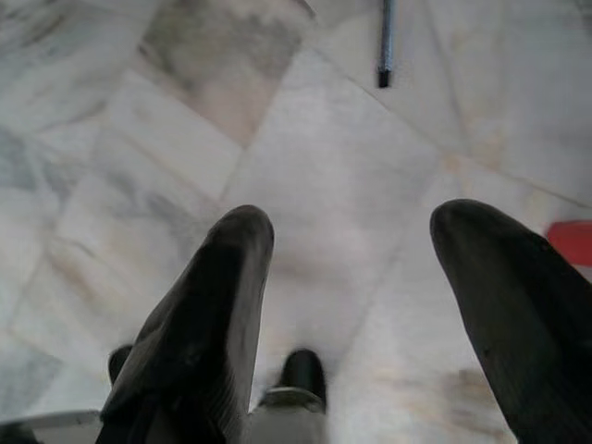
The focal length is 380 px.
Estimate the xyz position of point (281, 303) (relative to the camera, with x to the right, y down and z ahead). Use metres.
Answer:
(-0.026, 0.146, 0.647)

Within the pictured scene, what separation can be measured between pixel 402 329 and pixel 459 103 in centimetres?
41.0

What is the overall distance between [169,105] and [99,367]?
506 millimetres

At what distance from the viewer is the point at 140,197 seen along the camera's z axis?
27.69 inches

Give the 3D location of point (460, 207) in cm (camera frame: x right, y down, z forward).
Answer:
(4.1, -0.3, 9.4)

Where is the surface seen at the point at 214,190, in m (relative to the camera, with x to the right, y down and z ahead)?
(-0.152, -0.054, 0.687)

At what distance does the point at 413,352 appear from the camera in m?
0.615

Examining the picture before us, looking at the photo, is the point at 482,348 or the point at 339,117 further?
the point at 339,117

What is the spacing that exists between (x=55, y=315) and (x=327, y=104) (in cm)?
64.2

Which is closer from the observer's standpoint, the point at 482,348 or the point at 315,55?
the point at 482,348

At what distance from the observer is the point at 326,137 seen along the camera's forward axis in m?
0.678

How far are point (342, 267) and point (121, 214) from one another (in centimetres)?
42.5

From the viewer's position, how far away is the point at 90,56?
0.839m

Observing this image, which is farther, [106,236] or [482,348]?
[106,236]

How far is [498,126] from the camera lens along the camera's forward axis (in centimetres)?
65.5

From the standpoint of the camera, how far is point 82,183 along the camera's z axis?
2.392 ft

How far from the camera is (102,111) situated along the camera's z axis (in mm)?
775

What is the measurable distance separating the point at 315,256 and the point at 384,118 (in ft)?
0.907

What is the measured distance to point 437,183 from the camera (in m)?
0.649

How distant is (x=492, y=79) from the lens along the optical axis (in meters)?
0.667

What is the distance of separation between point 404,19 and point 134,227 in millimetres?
636
